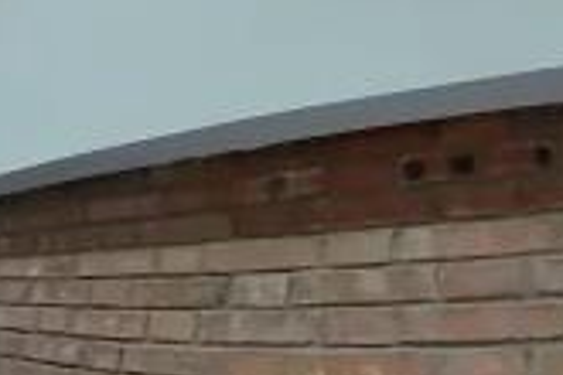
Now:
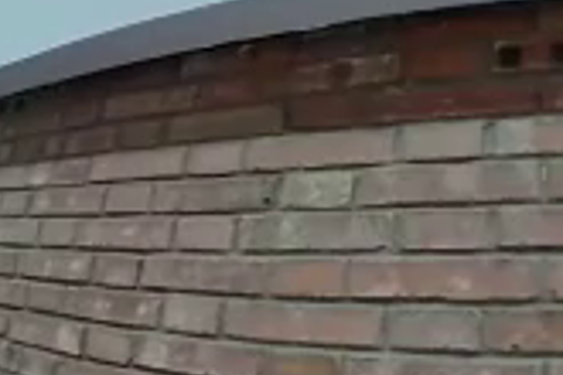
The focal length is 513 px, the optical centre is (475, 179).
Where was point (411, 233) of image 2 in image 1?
[333, 329]
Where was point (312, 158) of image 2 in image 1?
[255, 262]
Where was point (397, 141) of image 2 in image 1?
[322, 248]
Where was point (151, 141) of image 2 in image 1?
[127, 242]
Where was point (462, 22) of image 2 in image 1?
[375, 138]
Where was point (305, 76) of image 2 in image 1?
[248, 188]
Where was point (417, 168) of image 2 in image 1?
[338, 272]
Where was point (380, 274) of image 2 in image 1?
[309, 365]
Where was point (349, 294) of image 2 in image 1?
out of view
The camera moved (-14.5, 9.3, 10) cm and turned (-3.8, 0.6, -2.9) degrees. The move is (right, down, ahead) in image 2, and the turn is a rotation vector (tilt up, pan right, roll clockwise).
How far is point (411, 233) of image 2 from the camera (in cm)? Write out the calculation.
In image 1: (333, 329)
Lens distortion: too large to triangulate
Depth ≈ 62.9 cm
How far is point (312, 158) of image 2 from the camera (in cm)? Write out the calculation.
In image 1: (255, 262)
Lens distortion: too large to triangulate
Depth ≈ 69.3 cm
